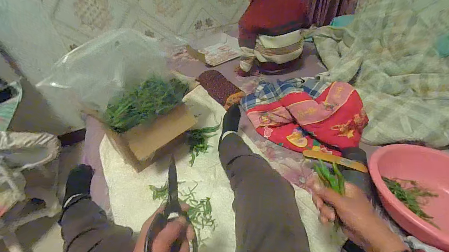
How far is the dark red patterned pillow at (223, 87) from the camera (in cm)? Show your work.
Edge pixels: (202, 72), (238, 102)
Actual size ≈ 24.3 cm
Apparent size = sqrt((238 - 202)^2 + (102 - 72)^2) = 47 px
Focal length ≈ 200 px
Depth = focal length * actual size / apparent size = 200 * 24.3 / 47 = 103.4 cm
